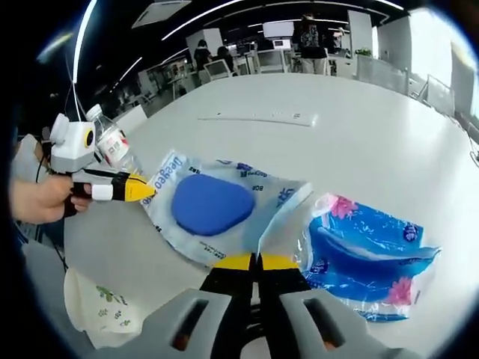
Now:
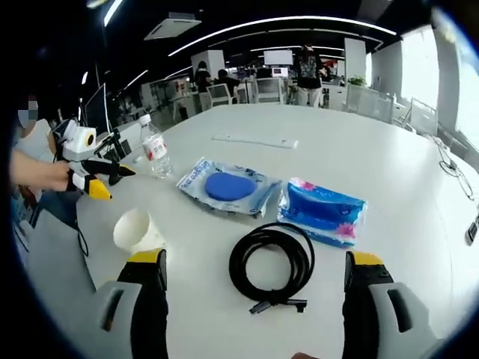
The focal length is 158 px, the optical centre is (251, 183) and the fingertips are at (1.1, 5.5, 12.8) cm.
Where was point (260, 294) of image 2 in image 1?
out of view
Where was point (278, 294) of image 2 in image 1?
out of view
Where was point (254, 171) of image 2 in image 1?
[249, 168]
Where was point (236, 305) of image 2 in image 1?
out of view
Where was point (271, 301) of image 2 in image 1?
out of view
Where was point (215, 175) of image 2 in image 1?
[188, 180]
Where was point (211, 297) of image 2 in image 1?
out of view
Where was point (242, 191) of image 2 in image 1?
[231, 212]
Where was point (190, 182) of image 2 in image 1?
[154, 195]
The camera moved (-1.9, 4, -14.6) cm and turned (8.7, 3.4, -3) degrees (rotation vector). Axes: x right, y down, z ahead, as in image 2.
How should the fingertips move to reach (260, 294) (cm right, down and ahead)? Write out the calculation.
Match in image 1: out of view, so can't triangulate
Depth ≈ 15.0 cm
Right of the camera ≈ 1.1 cm
Down from the camera ≈ 12.9 cm
Offset = (right, down, depth) - fingertips = (1.1, 12.9, 15.0) - (1.1, 5.5, 12.8) = (0.0, 7.4, 2.2) cm
Between the fingers? no
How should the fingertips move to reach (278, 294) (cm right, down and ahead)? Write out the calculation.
Match in image 1: out of view, so can't triangulate
Depth ≈ 14.7 cm
Right of the camera ≈ 3.1 cm
Down from the camera ≈ 12.8 cm
Offset = (right, down, depth) - fingertips = (3.1, 12.8, 14.7) - (1.1, 5.5, 12.8) = (2.0, 7.3, 1.9) cm
Between the fingers? no
